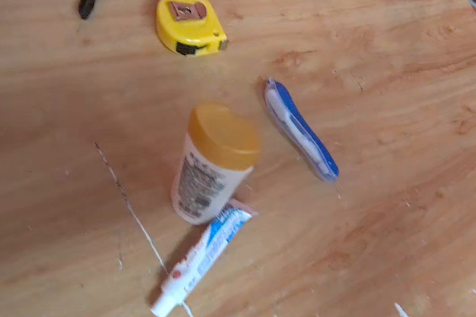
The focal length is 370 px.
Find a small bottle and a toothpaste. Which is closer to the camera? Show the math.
Small bottle: at (223, 143), depth ~ 19.2 cm
Toothpaste: at (226, 225), depth ~ 28.3 cm
Compare the depths: 19.2 < 28.3
Closer to the camera: small bottle
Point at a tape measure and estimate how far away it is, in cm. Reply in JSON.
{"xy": [190, 30], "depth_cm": 33.1}
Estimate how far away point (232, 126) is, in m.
0.20
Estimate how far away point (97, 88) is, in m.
0.30
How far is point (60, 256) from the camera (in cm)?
25.0
